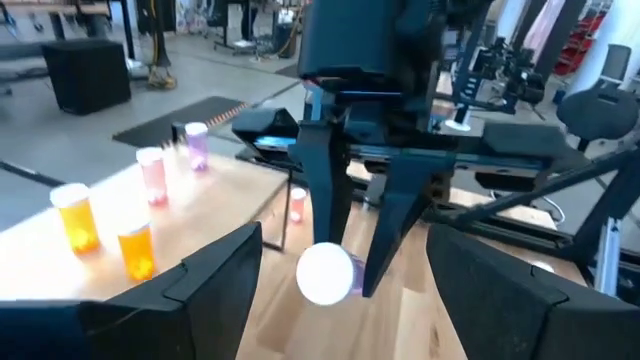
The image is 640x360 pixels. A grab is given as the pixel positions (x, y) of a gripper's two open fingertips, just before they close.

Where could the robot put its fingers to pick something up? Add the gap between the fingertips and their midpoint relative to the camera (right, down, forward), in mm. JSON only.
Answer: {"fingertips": [[107, 256], [165, 243]], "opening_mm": 45, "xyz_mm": [-159, 58, 278]}

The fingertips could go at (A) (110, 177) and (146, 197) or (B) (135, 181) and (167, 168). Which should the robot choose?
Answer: B

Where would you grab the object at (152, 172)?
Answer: [[135, 173], [173, 177]]

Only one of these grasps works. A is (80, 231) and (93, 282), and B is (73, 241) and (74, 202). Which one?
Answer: B

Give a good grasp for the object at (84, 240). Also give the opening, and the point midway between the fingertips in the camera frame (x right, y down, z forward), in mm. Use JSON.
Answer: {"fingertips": [[51, 227], [101, 210]], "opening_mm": 40, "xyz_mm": [-226, 33, 297]}

